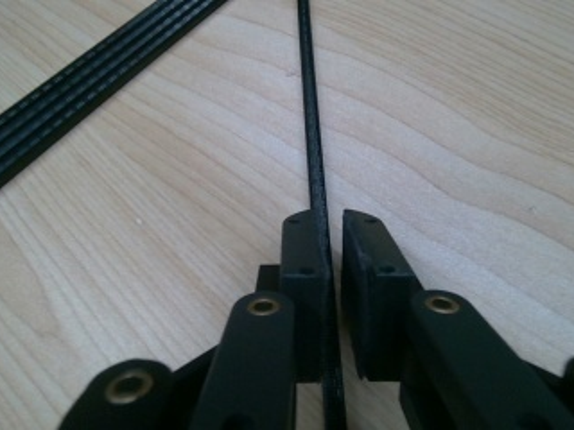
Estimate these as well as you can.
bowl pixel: no bowl in this image
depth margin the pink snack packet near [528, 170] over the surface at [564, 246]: not visible
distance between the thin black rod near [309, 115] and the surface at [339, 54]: 3.0 centimeters
